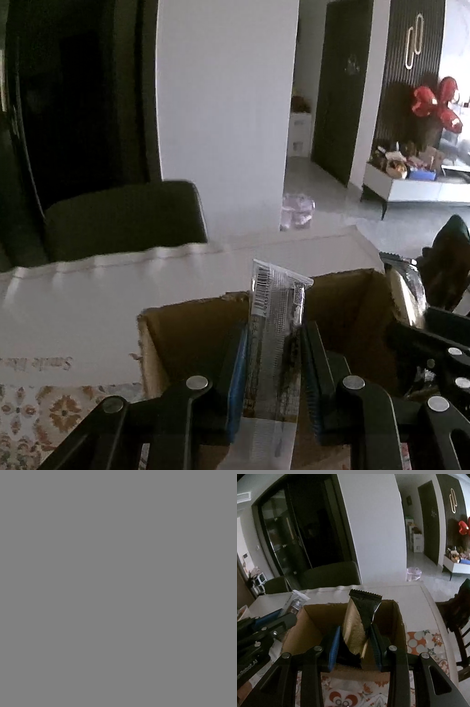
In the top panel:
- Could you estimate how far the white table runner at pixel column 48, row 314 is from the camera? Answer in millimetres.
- 401 millimetres
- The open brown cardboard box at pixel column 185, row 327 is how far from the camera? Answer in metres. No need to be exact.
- 0.23 metres
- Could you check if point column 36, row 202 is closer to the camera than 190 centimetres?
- yes
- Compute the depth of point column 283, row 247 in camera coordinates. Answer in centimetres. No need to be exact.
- 55 centimetres
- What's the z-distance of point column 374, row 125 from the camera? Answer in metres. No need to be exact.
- 2.09 metres
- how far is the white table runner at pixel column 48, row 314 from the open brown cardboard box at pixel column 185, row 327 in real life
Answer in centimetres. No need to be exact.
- 34 centimetres
